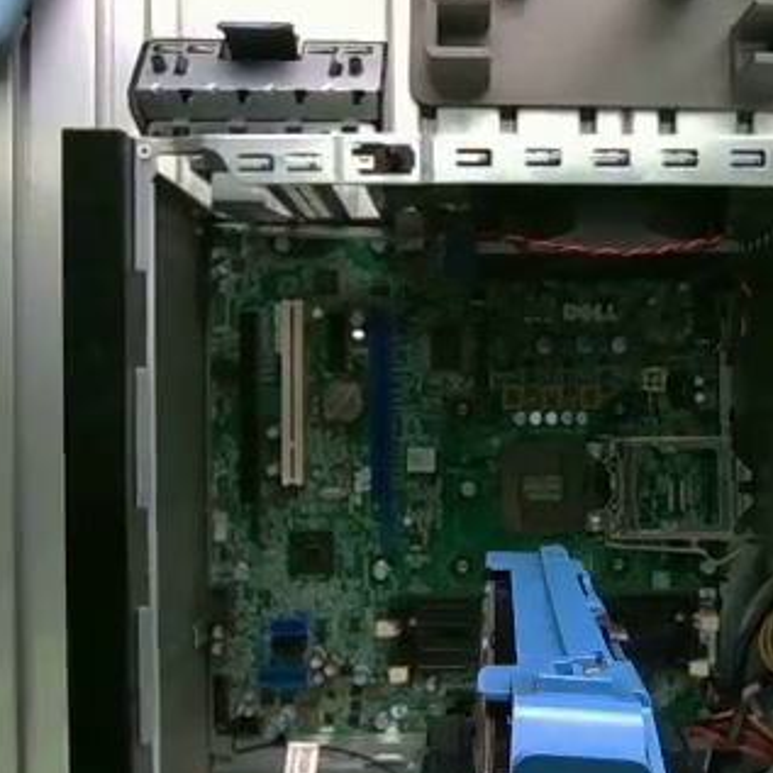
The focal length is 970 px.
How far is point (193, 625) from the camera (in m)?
0.432
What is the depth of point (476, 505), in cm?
46.0
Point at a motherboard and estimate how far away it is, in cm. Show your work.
Location: (425, 410)
Edge pixels: (213, 482), (744, 482)
Span in pixels = 744 - 213 = 531 px
Real span ≈ 24.7 cm
Distance from the camera = focal length × real span / span in pixels = 970 × 24.7 / 531 = 45.1 cm
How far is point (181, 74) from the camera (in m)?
0.340
